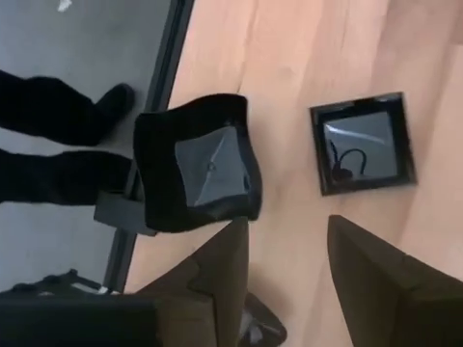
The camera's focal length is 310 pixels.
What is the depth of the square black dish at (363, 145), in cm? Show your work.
True size ~ 6.1 cm
Opposite edges: (316, 151), (408, 137)
Size in the image = sqrt((408 - 316)**2 + (151 - 137)**2) = 93 px
Distance from the camera = focal length * true size / size in the image = 310 * 6.1 / 93 = 20.3 cm
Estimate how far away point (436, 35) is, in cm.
21.1
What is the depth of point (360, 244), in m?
0.08
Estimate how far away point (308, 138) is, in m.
0.23
